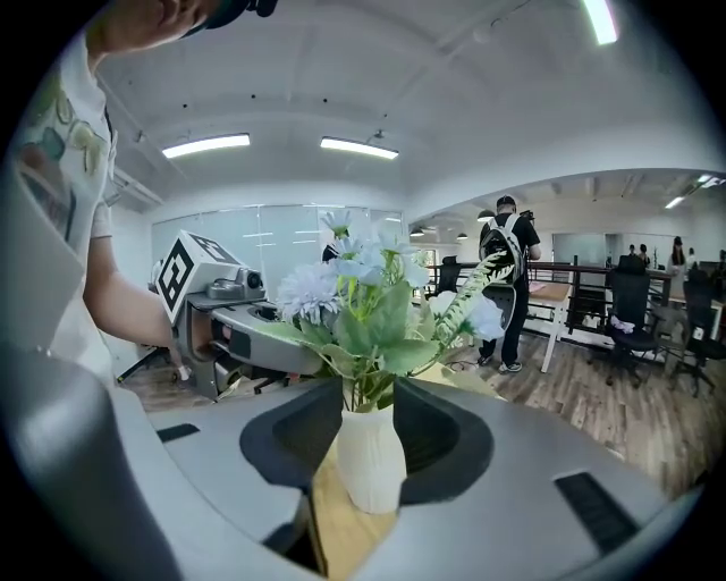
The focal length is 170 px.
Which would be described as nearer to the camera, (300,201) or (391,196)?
(300,201)

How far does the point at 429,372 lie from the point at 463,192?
361.1cm

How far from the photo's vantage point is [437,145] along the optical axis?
2.96m

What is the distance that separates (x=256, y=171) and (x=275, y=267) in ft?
6.59

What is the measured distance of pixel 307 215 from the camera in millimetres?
3269

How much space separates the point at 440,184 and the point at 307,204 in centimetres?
288.0

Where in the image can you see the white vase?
(371, 468)

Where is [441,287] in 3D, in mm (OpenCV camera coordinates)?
(1530, -109, 3357)

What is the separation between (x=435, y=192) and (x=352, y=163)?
2000mm

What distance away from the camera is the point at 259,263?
2.99 meters

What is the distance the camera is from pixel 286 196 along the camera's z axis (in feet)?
9.95

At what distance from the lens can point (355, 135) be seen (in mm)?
2728

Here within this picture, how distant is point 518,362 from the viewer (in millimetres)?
1394

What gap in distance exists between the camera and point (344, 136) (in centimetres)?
272.0

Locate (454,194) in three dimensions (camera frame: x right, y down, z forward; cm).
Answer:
(177.9, -200.9, 301.4)

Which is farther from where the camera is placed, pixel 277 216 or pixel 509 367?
pixel 277 216

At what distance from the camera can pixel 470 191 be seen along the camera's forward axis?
8.824ft

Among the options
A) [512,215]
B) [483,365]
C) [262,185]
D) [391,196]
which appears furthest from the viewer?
[391,196]
